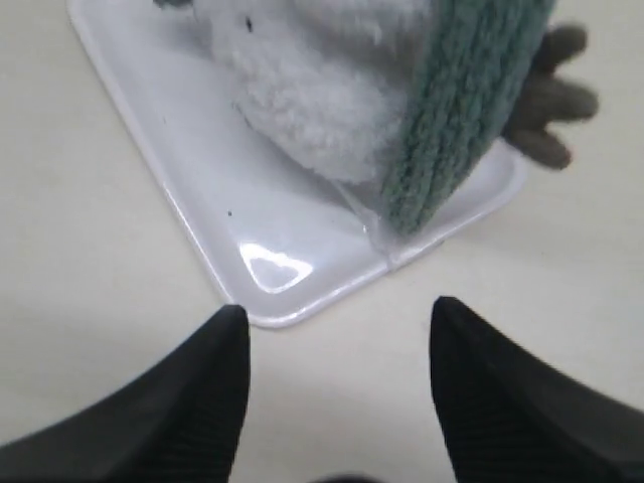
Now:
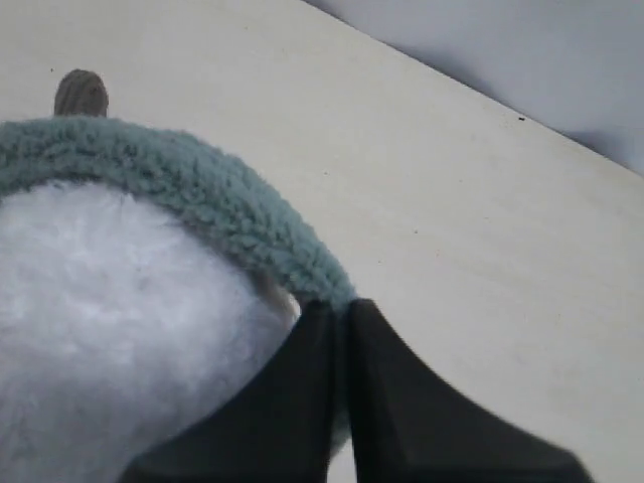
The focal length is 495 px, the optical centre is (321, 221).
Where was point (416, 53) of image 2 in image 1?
out of view
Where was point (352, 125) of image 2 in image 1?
out of view
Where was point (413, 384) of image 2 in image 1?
on the gripper
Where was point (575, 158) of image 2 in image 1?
out of view
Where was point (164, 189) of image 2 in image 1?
out of view
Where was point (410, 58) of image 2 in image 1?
out of view
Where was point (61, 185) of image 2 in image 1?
out of view
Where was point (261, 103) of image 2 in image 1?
out of view
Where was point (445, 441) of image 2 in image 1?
on the gripper
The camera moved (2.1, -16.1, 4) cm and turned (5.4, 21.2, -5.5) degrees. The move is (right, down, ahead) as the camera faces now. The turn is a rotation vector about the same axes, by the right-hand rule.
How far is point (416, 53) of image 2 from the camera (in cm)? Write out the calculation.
Match in image 1: out of view, so can't triangulate
Estimated depth: about 46.3 cm
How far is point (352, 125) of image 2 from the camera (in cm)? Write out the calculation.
Match in image 1: out of view, so can't triangulate
Estimated depth: about 40.4 cm
